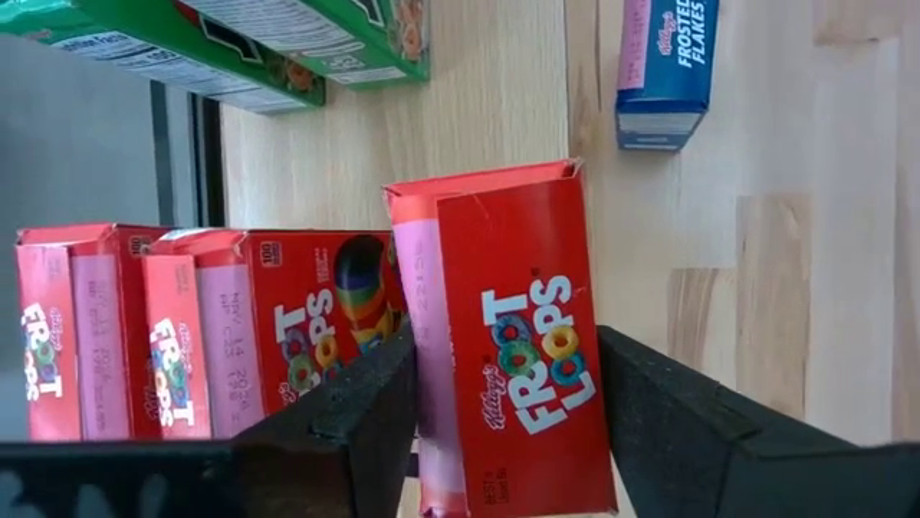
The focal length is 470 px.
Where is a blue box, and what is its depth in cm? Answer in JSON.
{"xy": [669, 26], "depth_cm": 20.9}
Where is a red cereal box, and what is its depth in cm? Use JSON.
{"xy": [490, 232], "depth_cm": 9.0}
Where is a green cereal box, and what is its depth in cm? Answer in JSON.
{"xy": [151, 36], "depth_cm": 15.7}
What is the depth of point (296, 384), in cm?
13.1
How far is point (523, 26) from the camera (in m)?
0.209
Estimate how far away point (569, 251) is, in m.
0.091
